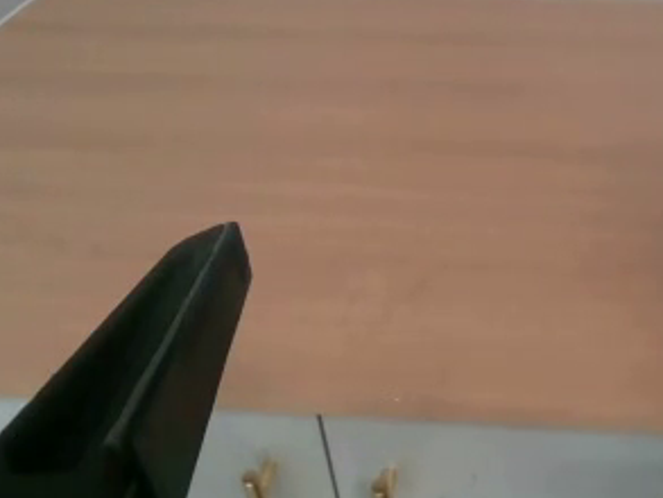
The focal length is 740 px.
1. is the surface at x=270, y=385 further away than 10 inches from cam
A. No
B. Yes
B
2. which one is more distant the surface at x=21, y=12 or the surface at x=580, y=401
A. the surface at x=21, y=12
B. the surface at x=580, y=401
A
3. For this image, determine the depth of the surface at x=30, y=293.
A. 19.7 inches
B. 41.9 inches
A
4. Is the camera more than 35 inches away from the surface at x=564, y=492?
A. No
B. Yes
A
5. Give me the range from the camera to the surface at x=564, y=447.
A. 21.9 inches
B. 15.0 inches
B
6. From the camera, how far is the surface at x=557, y=302?
A. 9.8 inches
B. 17.0 inches
B
